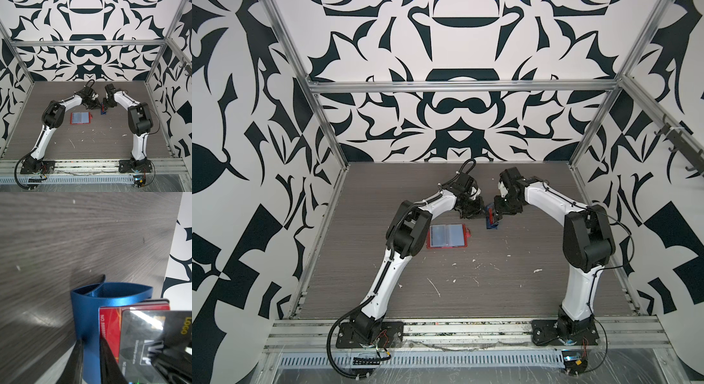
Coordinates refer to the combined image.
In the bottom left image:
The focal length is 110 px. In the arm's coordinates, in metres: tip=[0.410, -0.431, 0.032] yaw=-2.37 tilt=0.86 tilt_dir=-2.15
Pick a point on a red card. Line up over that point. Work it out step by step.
Red card: at (109, 324)
Spot straight below the gripper: (87, 346)
Error right in the picture: about 0.000 m
Error up in the picture: about 0.030 m
Picture right, in the arm's axes = (cos(yaw), sin(yaw)) = (cos(-2.37), sin(-2.37)) = (-0.717, -0.697)
Picture up, in the arm's axes = (-sin(yaw), cos(yaw)) = (0.697, -0.717)
Move = error right * picture right + error up * picture up = 0.000 * (-0.717, -0.697) + 0.030 * (0.697, -0.717) = (0.021, -0.022) m
Target = tip + move = (0.410, -0.431) + (0.021, -0.022) = (0.431, -0.453) m
Distance to move = sqrt(0.021^2 + (-0.022)^2) = 0.030 m
Already lined up (within 0.02 m)? 0.030 >= 0.02, so no
